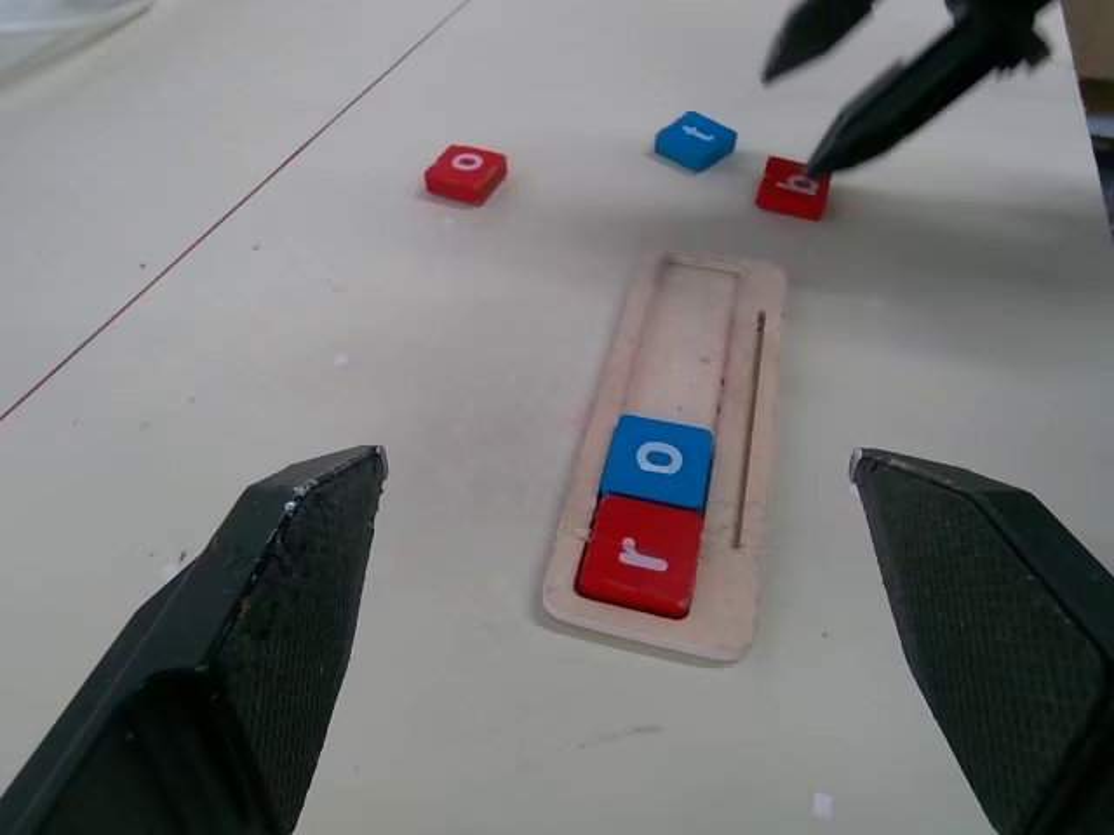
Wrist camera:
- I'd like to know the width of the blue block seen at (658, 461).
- Approx. 3.0 cm.
